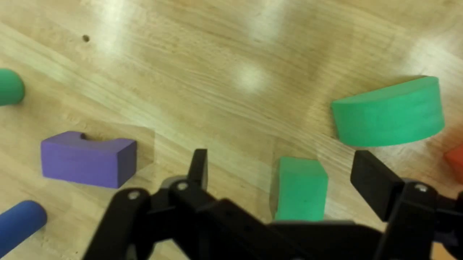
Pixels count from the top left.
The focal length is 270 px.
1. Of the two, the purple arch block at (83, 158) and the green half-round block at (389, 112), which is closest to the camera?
green half-round block
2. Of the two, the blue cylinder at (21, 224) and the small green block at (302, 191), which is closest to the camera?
small green block
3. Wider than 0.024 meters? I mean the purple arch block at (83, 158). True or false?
True
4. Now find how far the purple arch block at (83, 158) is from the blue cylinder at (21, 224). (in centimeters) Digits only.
12.5
